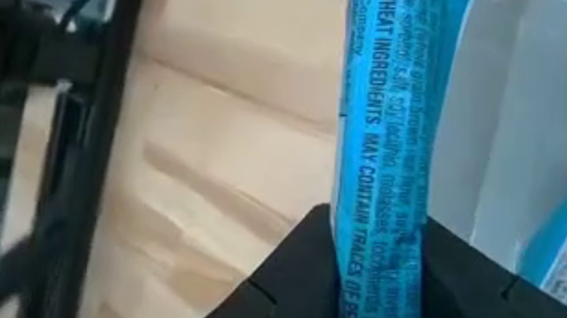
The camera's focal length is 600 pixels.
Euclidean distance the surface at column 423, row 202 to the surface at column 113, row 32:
42 cm.
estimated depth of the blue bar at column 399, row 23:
8 cm.
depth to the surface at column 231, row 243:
37 cm.
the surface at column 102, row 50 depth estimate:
46 cm.
